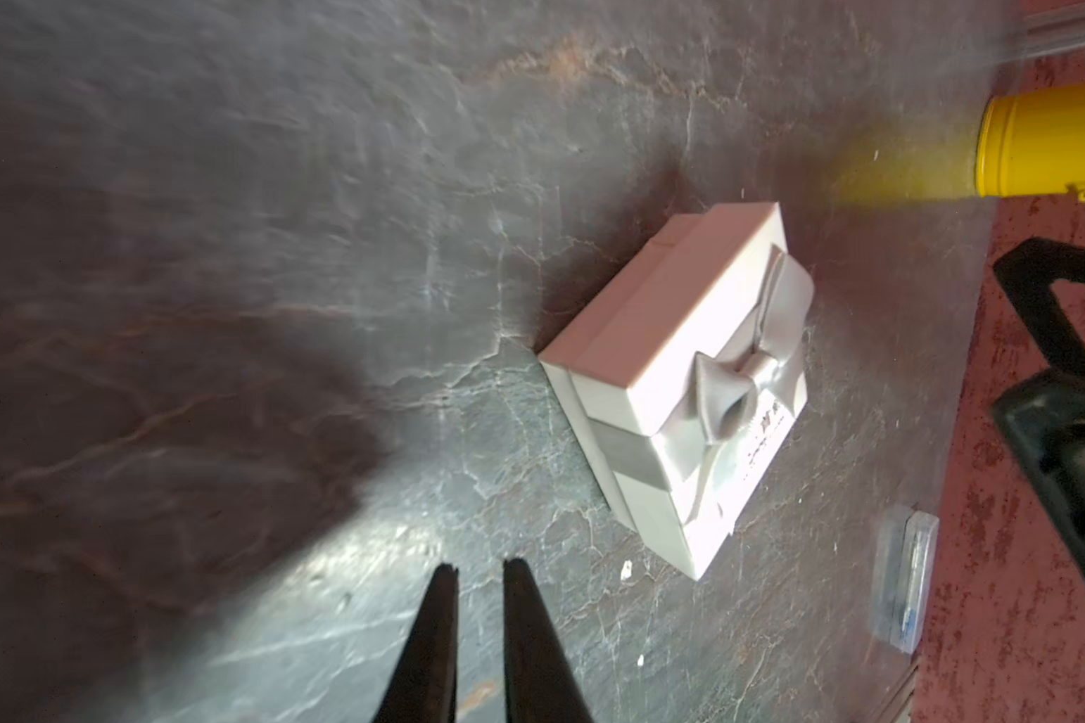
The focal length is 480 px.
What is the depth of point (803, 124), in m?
0.22
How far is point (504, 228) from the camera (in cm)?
12.3
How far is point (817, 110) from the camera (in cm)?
23.2
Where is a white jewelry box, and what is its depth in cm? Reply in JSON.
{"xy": [672, 368], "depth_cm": 11.3}
